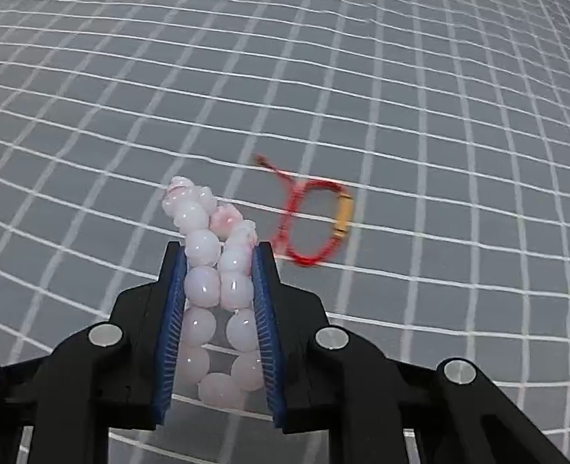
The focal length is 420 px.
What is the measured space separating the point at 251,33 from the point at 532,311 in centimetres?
39.4

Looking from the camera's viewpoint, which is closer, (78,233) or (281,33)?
(78,233)

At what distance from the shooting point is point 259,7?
1.503 ft

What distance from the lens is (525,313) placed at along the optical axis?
0.937 ft

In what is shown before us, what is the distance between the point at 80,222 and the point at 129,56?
206mm

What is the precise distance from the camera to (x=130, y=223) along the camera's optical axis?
29.4 cm

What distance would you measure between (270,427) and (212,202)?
16.4cm

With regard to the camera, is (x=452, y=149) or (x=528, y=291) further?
(x=452, y=149)

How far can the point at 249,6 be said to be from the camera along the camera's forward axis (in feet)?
1.505

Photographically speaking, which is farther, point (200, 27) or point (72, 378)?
point (200, 27)

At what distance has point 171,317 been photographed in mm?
88

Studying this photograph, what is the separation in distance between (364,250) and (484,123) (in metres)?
0.210

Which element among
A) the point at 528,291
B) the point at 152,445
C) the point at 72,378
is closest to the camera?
the point at 72,378

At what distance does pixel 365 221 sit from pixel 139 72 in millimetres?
262

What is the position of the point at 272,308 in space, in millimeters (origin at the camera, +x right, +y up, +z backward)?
(-2, -17, -92)

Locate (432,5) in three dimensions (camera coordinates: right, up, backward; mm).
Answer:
(219, 302, -504)

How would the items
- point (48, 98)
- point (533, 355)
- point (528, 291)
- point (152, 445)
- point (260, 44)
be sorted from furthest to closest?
point (260, 44) > point (48, 98) > point (528, 291) > point (533, 355) > point (152, 445)

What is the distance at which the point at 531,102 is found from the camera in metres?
0.417

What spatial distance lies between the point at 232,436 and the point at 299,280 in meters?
0.113

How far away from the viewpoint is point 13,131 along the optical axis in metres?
0.323

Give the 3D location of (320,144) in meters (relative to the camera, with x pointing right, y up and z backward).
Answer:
(0.031, 0.073, -0.352)

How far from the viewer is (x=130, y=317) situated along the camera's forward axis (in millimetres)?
85

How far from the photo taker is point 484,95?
16.34 inches
